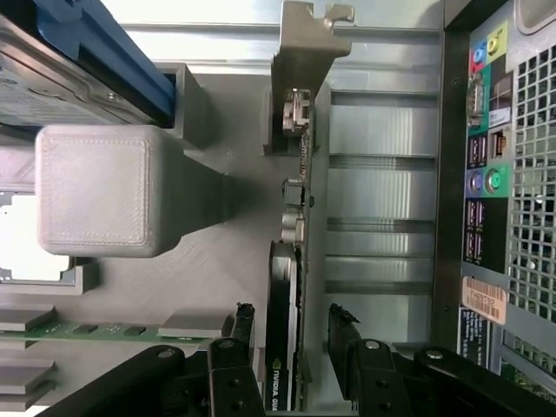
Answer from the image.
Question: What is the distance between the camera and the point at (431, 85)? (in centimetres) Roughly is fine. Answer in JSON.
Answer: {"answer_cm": 21}

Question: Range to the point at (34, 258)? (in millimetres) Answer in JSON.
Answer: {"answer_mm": 197}

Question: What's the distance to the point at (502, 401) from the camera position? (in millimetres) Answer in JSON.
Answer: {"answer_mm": 77}

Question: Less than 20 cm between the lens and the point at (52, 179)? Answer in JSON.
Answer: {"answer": true}

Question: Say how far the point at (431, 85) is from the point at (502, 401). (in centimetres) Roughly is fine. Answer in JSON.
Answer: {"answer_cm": 19}

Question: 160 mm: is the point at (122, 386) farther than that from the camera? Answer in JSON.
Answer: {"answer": false}

